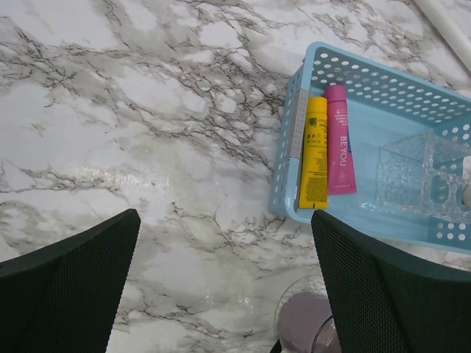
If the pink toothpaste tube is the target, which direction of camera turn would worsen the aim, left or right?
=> left
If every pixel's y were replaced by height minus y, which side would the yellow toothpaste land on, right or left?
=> right
